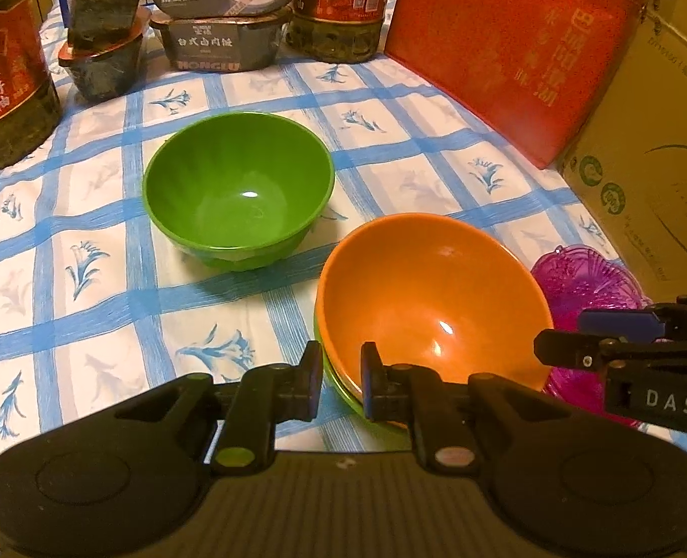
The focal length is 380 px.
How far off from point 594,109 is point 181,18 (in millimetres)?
556

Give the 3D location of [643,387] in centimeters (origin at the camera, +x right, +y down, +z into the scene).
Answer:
(10.8, 4.1, 9.9)

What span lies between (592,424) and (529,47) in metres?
0.460

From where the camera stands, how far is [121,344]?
26.1 cm

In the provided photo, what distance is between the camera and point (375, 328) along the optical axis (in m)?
0.254

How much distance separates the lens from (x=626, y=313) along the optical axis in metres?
0.166

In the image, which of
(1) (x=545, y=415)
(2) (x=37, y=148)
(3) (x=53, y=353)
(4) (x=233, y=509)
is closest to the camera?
(4) (x=233, y=509)

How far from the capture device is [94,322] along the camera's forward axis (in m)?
0.266

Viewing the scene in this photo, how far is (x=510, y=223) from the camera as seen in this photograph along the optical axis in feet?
1.248

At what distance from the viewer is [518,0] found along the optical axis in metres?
0.319

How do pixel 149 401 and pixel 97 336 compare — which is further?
pixel 97 336

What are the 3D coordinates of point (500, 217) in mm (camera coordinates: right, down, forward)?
(173, -66, 383)

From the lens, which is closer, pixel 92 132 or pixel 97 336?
pixel 97 336

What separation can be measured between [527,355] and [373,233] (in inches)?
4.97

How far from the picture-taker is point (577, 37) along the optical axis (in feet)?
0.973

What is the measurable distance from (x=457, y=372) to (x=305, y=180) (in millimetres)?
195

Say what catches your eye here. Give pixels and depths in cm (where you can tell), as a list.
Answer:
- checked tablecloth [104, 242]: 30.2 cm
- red tote bag [511, 41]: 36.5 cm
- orange bowl [431, 302]: 26.4 cm
- green bowl [339, 383]
- cardboard box [667, 162]

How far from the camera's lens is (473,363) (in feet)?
0.802
